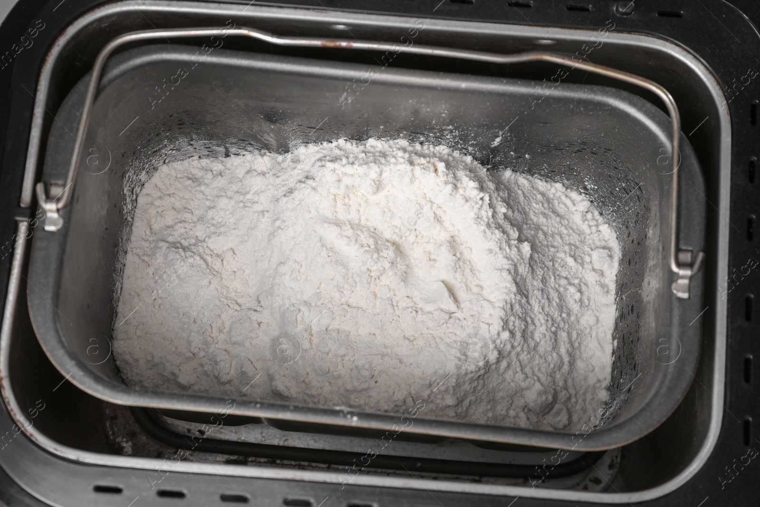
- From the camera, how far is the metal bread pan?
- Around 25.1 centimetres.
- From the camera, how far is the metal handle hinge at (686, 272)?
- Around 22.5 centimetres.
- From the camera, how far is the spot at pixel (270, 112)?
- Around 25.6 centimetres.
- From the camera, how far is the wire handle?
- Around 23.6 centimetres.
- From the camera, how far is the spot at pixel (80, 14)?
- Around 23.7 centimetres.
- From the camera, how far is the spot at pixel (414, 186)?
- Around 25.4 centimetres.
